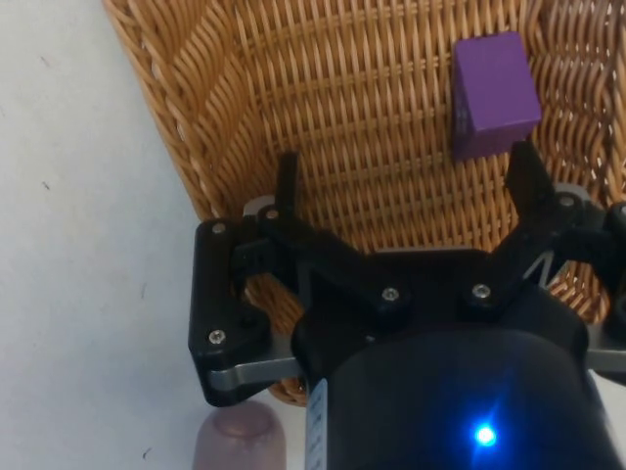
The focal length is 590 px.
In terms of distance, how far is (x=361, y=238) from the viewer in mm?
336

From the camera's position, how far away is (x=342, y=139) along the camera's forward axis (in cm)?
29.9

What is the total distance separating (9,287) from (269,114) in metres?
0.194

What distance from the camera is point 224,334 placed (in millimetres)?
143

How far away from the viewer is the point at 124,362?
1.313ft

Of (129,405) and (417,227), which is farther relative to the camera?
(129,405)

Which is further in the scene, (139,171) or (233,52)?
(139,171)

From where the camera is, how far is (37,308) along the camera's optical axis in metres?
0.367

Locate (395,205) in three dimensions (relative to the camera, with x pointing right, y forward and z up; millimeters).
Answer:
(44, 324, 22)

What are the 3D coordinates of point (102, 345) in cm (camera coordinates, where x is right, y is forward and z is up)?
(-13.8, 38.9, -6.5)

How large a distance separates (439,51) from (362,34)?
0.037 meters

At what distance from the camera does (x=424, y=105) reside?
0.289 meters

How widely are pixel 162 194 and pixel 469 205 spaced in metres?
0.166

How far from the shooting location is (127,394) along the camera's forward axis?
0.420 metres

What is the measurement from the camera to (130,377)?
410mm

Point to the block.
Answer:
(494, 93)

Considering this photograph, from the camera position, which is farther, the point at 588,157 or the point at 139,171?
the point at 139,171
